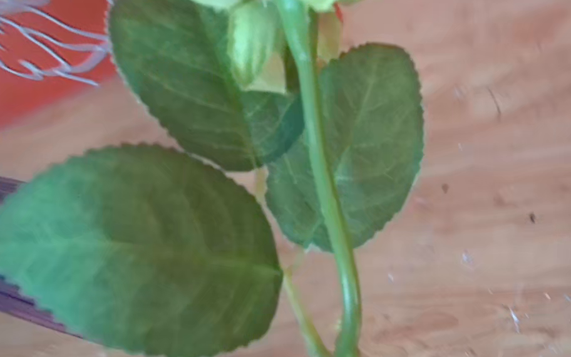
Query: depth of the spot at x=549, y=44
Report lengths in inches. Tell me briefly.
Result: Roughly 11.1 inches from the viewpoint.
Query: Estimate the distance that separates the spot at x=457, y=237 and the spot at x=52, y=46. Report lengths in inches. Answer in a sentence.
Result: The distance is about 21.5 inches.
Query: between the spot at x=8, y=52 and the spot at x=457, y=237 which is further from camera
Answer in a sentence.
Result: My answer is the spot at x=8, y=52.
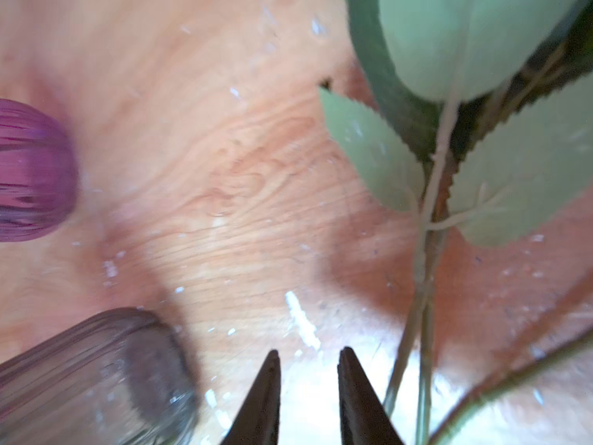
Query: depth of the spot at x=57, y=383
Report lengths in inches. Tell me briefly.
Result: Roughly 5.8 inches from the viewpoint.
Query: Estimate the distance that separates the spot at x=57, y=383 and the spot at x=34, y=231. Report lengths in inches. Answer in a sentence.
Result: The distance is about 5.6 inches.
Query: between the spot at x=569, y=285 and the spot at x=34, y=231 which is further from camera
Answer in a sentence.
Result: My answer is the spot at x=34, y=231.
